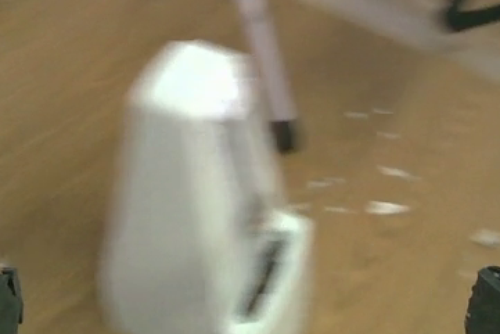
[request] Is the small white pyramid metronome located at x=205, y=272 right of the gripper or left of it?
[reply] left
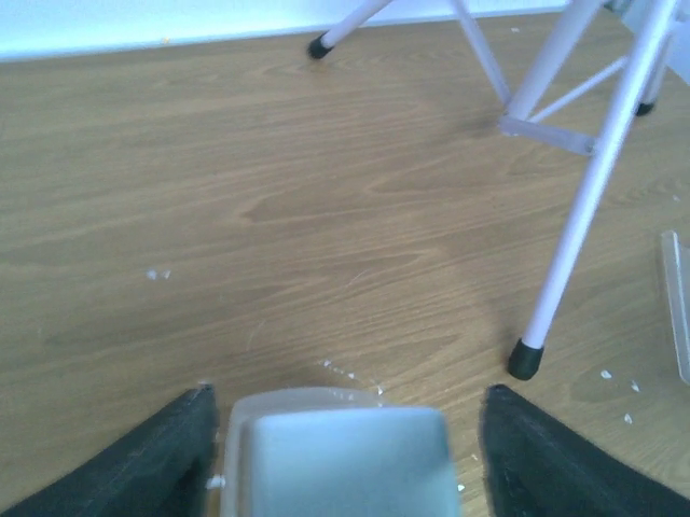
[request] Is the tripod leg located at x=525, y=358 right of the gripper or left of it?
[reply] right
